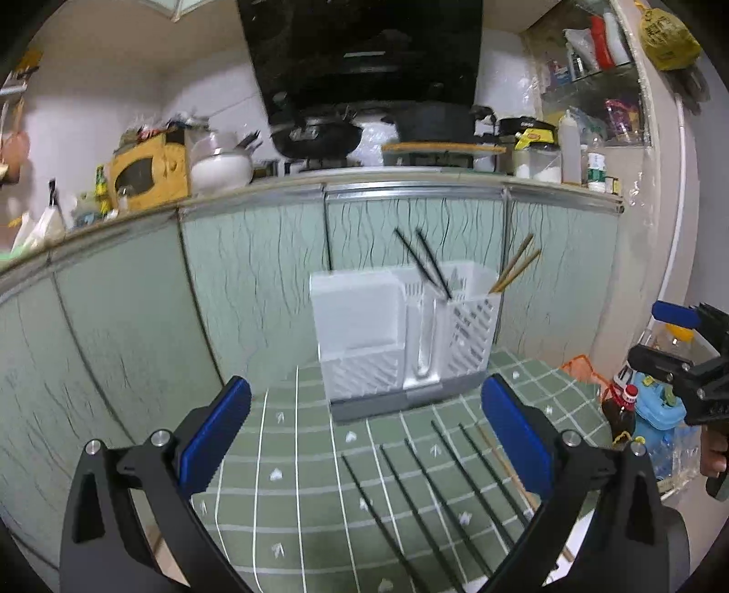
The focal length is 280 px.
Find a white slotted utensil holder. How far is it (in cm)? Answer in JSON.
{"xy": [396, 346], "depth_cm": 33.3}
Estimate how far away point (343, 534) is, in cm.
20.7
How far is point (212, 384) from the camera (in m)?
0.848
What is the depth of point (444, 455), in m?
0.293
